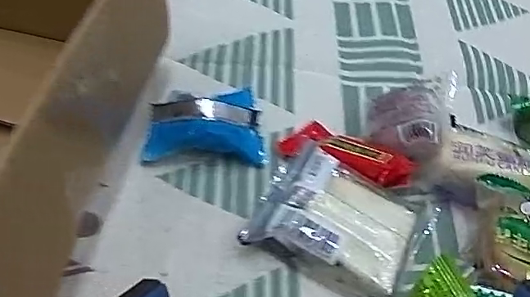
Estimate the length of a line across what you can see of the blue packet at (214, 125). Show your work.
Actual size ≈ 5.8 cm
Edges: (150, 124), (258, 127)
Size in pixels = √((258 - 150)² + (127 - 124)²) = 108 px
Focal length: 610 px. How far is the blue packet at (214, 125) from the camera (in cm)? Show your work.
Depth = focal length · actual size / size in pixels = 610 · 5.8 / 108 = 32.8 cm
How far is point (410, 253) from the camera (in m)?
0.308
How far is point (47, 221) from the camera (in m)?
0.216
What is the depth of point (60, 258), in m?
0.232
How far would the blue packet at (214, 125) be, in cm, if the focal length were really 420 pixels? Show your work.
Depth = focal length · actual size / size in pixels = 420 · 5.8 / 108 = 22.6 cm
